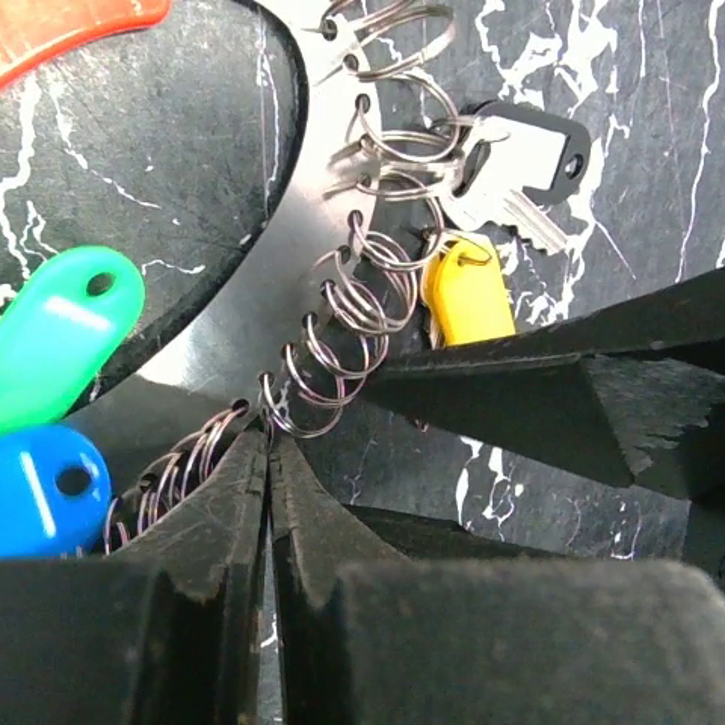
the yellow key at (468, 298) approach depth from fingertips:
3.8cm.
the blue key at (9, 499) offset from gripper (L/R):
Left by 4.1cm.
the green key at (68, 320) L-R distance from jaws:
Left by 3.2cm.
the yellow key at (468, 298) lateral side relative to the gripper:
Right.
